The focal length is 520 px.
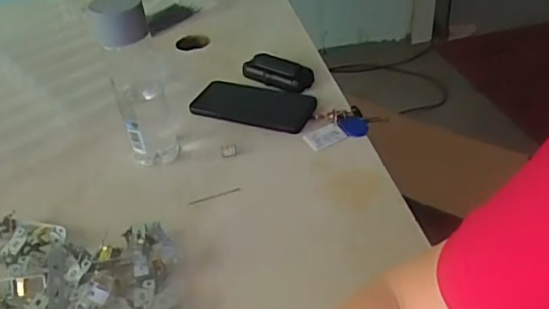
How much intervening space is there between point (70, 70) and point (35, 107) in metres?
0.22

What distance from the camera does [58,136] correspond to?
2.220ft

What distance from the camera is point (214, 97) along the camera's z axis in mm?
739

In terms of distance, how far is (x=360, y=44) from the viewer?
9.092 ft

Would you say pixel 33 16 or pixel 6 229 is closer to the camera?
pixel 6 229

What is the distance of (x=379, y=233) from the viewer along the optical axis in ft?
1.76

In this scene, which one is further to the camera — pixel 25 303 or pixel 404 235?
pixel 404 235

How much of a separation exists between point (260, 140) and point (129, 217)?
187 millimetres

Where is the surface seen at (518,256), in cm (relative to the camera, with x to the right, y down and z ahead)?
(13.7, 5.7, 29.3)

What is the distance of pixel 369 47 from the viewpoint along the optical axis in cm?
273.5

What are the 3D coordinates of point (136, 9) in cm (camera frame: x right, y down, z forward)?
(-13.8, -14.5, 52.2)

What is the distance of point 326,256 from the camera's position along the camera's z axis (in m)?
0.52

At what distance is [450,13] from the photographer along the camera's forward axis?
8.160 ft

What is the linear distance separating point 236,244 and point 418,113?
1712 millimetres

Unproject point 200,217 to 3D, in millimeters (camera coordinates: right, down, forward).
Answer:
(-80, 69, 565)

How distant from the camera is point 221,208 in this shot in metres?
0.58

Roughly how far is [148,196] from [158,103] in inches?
4.44

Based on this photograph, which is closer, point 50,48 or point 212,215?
point 212,215

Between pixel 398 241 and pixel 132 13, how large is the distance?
13.90 inches

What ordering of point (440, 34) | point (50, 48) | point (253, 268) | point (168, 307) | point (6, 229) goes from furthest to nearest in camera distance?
point (440, 34) > point (50, 48) > point (6, 229) > point (253, 268) > point (168, 307)

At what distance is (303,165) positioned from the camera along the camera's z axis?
60.6cm

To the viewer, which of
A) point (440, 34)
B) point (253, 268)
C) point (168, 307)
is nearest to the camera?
point (168, 307)

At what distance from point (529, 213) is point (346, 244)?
248 millimetres
